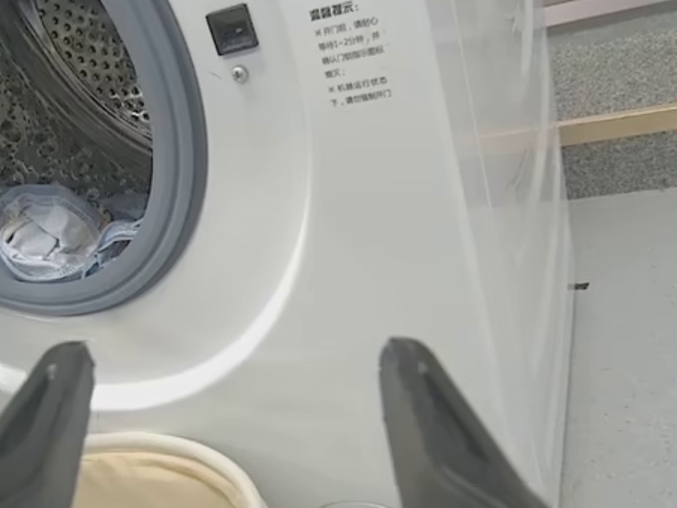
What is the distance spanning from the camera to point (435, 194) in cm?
37.6

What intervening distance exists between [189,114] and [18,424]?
1.108 ft

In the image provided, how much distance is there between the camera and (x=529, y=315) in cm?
54.7

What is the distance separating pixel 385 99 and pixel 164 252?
0.193 meters

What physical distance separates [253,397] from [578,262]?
0.583m

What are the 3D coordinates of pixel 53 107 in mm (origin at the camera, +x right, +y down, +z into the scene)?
(-329, -170, 816)

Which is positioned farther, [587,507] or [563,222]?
[563,222]

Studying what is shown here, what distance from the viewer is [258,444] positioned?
0.533 m

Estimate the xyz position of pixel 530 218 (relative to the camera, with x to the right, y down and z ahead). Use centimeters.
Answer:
(14.3, -2.7, 58.4)

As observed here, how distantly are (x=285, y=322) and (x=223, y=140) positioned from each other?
119mm

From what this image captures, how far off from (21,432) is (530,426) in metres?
0.488

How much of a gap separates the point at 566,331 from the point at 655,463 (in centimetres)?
14.2

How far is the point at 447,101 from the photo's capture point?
354 millimetres

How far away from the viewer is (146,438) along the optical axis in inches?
21.84

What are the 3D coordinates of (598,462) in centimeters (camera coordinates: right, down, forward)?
(23.4, 19.0, 70.9)

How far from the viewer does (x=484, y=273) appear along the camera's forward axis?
41.0cm

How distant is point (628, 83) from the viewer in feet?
3.488

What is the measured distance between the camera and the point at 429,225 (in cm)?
38.8

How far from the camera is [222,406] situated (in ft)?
1.701
